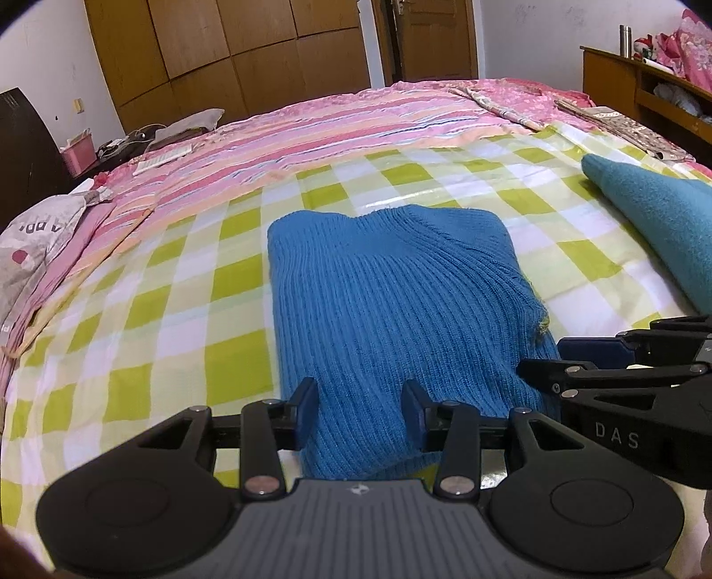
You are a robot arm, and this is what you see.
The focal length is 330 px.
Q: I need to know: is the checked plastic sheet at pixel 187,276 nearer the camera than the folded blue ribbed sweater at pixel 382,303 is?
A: no
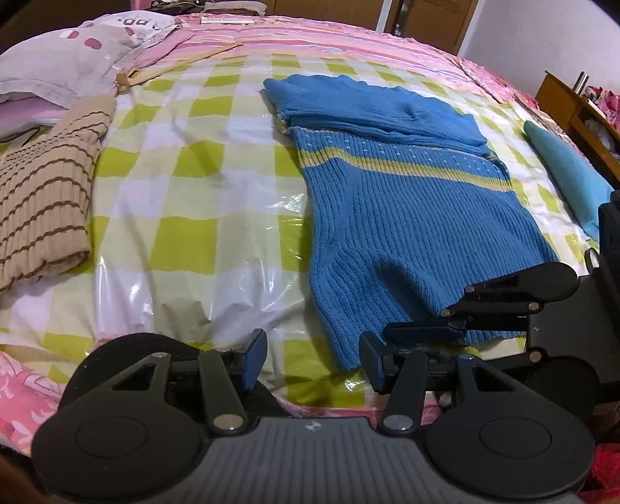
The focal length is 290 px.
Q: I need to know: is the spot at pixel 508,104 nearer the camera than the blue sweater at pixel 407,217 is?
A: no
